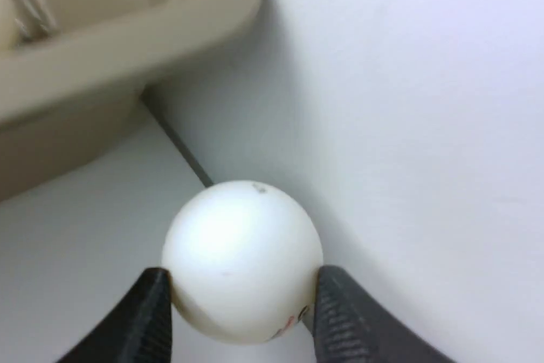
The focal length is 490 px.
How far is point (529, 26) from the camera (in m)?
0.101
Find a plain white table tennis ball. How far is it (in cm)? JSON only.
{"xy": [241, 259], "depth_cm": 10.6}
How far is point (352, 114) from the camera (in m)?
0.146
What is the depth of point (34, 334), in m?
0.167
